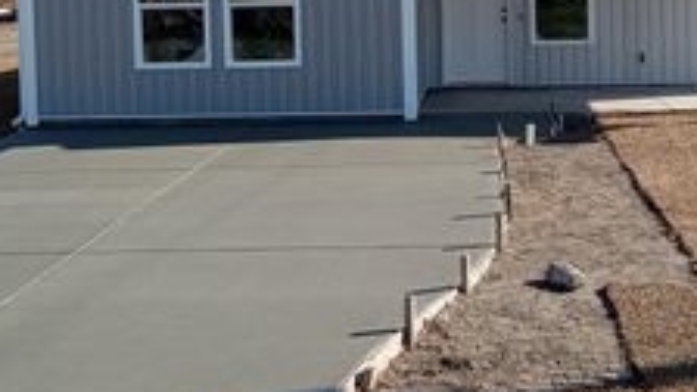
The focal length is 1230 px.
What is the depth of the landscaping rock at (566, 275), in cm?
679.3
